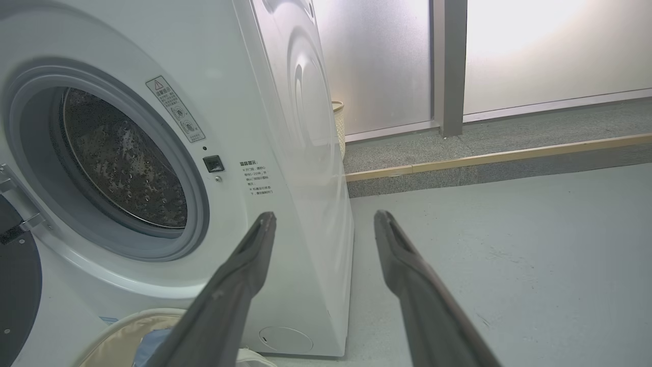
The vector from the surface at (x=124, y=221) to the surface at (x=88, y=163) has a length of 0.136 metres.
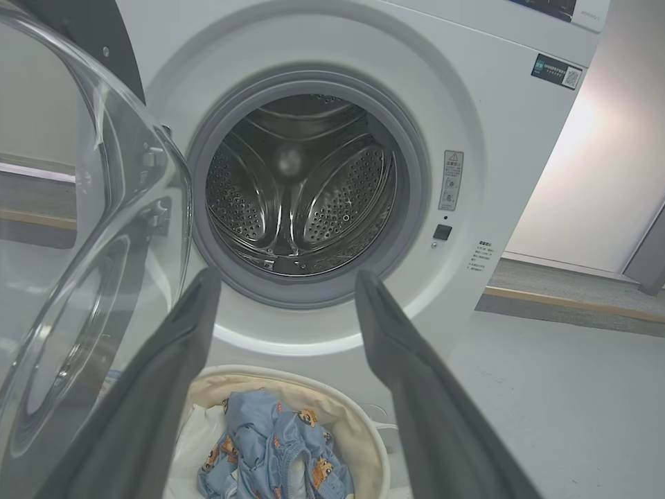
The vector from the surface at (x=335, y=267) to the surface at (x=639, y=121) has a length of 1.536 metres.
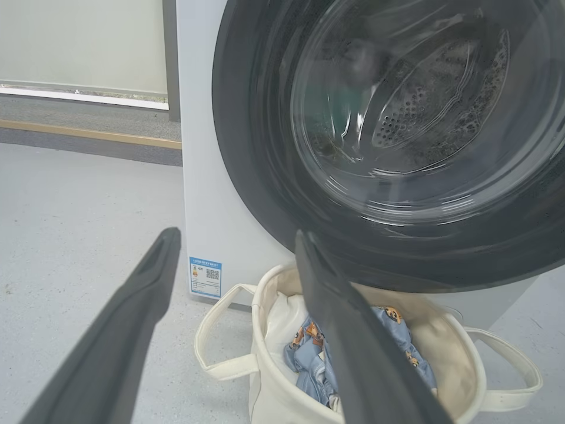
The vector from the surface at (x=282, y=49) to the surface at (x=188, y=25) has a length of 0.124 metres.
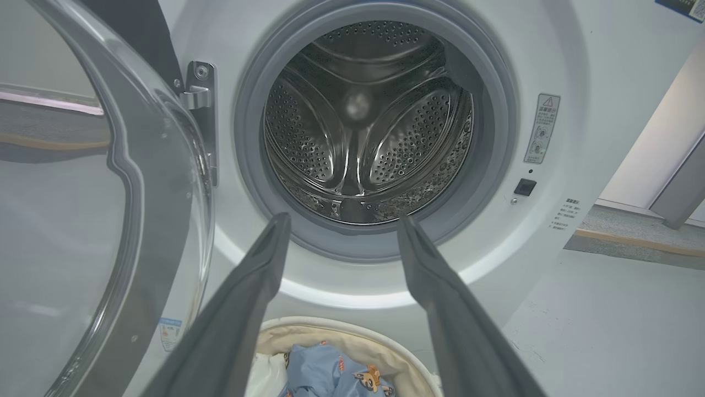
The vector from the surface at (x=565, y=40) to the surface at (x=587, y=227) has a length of 1.308 metres.
